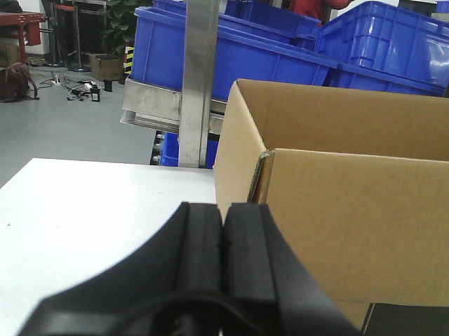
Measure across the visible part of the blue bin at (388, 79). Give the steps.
Physical size: about 22.6 cm
Edges: (330, 74), (425, 83)
Size in the image = sqrt((425 - 330)^2 + (83 - 74)^2) = 95 px
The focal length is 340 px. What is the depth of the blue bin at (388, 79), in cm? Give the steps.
Distance = focal length * physical size / size in the image = 340 * 22.6 / 95 = 80.9 cm
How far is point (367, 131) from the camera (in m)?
0.540
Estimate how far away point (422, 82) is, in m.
0.843
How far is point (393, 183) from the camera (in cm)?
26.8
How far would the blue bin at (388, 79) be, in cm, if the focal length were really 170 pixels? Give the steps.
Distance = focal length * physical size / size in the image = 170 * 22.6 / 95 = 40.4 cm
